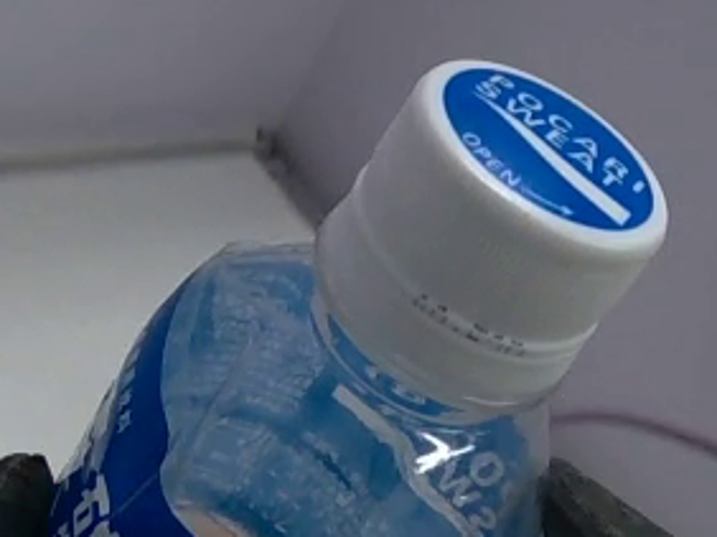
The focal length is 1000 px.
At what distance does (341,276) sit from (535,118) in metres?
0.026

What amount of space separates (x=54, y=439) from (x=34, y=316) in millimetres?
109

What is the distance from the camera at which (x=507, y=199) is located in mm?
93

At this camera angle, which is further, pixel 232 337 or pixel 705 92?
pixel 705 92

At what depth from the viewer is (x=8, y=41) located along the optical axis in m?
0.768

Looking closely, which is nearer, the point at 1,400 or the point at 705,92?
the point at 1,400

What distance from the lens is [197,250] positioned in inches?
34.42

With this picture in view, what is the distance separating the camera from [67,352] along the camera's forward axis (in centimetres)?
72.3

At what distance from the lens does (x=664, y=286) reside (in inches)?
31.61

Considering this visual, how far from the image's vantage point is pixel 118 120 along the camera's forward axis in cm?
91.1

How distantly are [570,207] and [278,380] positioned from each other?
0.037 metres

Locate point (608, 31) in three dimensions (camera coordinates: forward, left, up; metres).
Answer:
(0.806, -0.195, 0.183)

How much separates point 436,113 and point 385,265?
0.62 inches

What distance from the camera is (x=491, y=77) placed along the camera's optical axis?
0.353 feet

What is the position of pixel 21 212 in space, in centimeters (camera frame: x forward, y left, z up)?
(80.1, 27.2, 4.4)

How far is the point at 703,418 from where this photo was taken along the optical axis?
79.5 cm

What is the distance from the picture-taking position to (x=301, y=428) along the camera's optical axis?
4.23 inches

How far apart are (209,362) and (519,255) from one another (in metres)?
0.039

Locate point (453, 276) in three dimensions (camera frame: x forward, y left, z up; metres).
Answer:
(0.097, -0.009, -0.001)

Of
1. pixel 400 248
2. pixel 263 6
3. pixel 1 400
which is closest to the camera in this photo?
pixel 400 248

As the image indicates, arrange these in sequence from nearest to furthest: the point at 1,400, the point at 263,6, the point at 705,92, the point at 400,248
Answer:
the point at 400,248 → the point at 1,400 → the point at 705,92 → the point at 263,6

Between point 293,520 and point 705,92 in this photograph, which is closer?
point 293,520

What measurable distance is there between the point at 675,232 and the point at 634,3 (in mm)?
178
